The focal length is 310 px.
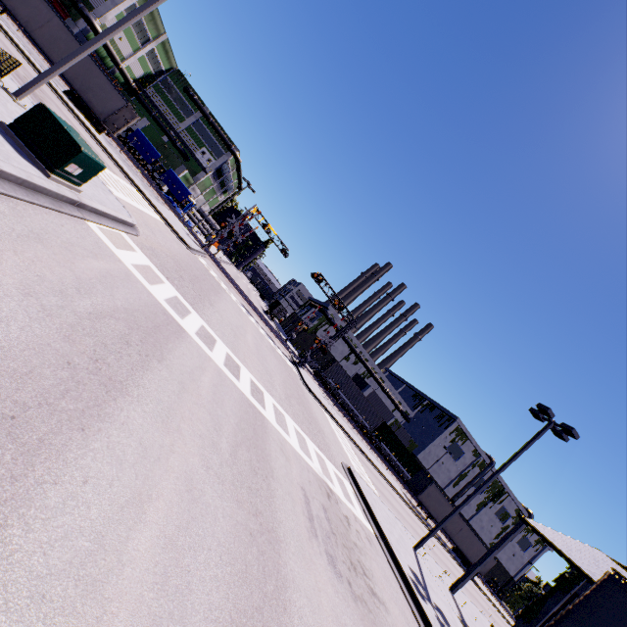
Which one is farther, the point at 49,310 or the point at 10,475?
the point at 49,310

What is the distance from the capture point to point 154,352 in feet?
21.8

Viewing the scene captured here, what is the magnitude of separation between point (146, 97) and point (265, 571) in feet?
225

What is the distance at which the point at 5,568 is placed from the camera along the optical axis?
2191 millimetres

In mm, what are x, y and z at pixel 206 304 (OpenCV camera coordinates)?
(-5285, -459, 15445)

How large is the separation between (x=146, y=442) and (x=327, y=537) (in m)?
5.68

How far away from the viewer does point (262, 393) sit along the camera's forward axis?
12.4 metres

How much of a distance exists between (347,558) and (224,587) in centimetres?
533

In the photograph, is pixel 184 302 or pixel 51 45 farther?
pixel 51 45

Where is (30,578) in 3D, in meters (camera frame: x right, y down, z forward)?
(-2.05, 1.92, 2.28)

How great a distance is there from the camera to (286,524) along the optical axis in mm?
6332

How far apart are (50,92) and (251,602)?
29.2 meters

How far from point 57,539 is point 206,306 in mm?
13050

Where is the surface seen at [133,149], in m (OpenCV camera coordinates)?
(-26.92, -24.57, 46.94)

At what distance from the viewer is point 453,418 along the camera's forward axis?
197 ft

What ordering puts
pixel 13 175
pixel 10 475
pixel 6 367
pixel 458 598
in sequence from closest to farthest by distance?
pixel 10 475
pixel 6 367
pixel 13 175
pixel 458 598

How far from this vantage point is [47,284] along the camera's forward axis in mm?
5023

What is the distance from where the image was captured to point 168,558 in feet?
11.1

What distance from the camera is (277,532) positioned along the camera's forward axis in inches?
229

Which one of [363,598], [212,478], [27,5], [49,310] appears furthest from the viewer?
[27,5]

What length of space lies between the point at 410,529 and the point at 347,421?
18567 mm

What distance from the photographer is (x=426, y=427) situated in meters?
63.4
